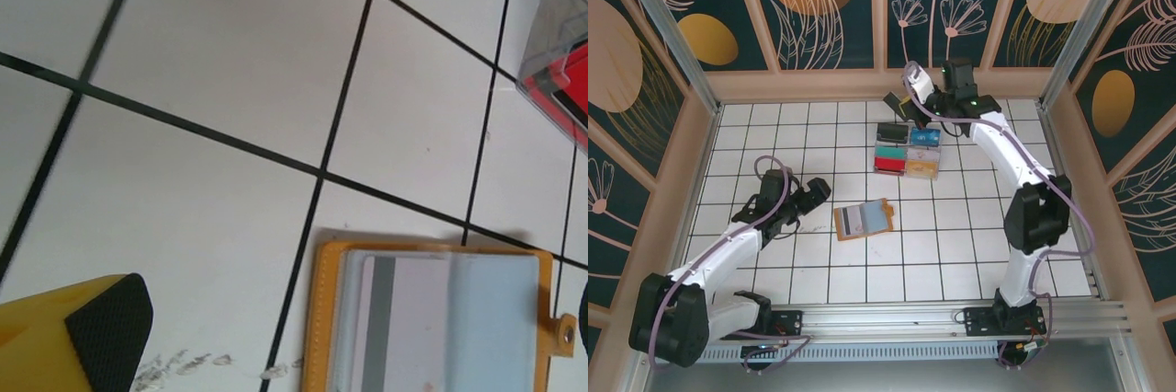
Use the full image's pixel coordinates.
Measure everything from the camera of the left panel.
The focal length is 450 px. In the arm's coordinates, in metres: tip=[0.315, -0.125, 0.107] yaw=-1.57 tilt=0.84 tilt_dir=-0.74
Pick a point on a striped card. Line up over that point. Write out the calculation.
Striped card: pixel (406, 320)
Going straight down, the gripper lands at: (211, 248)
Gap right in the image: about 0.090 m
Gap up in the image: about -0.039 m
Image right, in the arm's axes = (cos(yaw), sin(yaw)) = (cos(-1.57), sin(-1.57)) = (0.001, -1.000)
Image up, in the arm's axes = (-sin(yaw), cos(yaw)) = (1.000, 0.001)
Move = gap right * image right + gap up * image up = 0.090 * (0.001, -1.000) + (-0.039) * (1.000, 0.001) = (-0.039, -0.090) m
New position = tip + move = (0.315, -0.125) + (-0.039, -0.090) = (0.276, -0.215) m
Distance to move = sqrt((-0.039)^2 + (-0.090)^2) = 0.098 m
Lined up already (within 0.02 m)? 0.098 >= 0.02, so no
